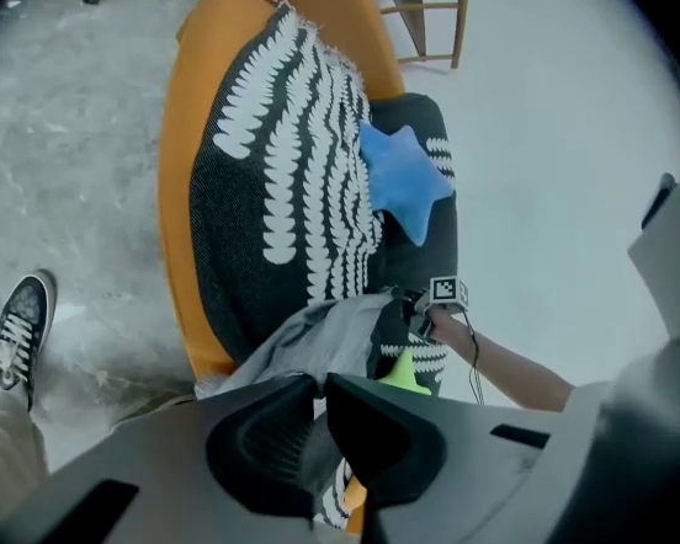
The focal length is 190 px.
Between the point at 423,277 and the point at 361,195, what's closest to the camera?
the point at 361,195
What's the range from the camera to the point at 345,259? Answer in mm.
347 mm
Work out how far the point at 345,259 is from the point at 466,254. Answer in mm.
535 mm
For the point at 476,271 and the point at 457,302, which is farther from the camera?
the point at 476,271
